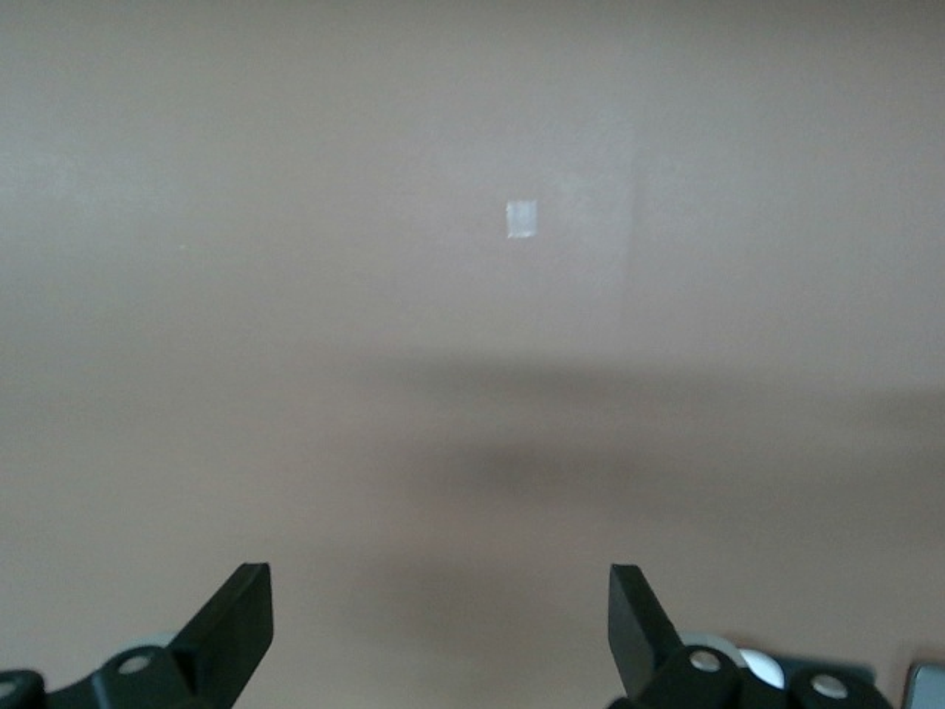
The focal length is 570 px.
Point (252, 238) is 0.000 metres above the work surface.
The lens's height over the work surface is 0.504 metres.
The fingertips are 0.357 metres off the work surface.
